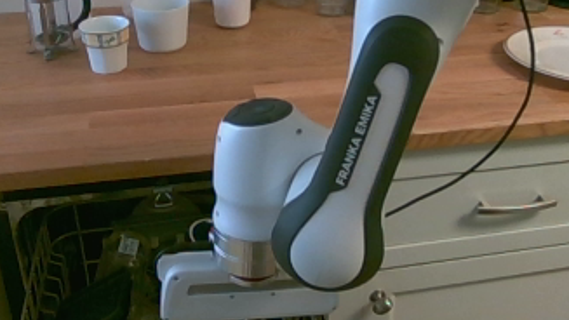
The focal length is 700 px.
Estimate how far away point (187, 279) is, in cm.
74.5
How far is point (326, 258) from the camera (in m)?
0.60
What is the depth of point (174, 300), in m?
0.75
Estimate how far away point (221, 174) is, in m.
0.69
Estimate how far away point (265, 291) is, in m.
0.76
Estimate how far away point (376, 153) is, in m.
0.59
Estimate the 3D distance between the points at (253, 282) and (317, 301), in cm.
8.6
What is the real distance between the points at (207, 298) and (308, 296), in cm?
11.1
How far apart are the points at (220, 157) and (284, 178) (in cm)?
6.7
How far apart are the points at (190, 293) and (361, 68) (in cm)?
33.3
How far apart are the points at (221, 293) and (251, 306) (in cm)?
3.9
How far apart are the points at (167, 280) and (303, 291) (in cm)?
14.9
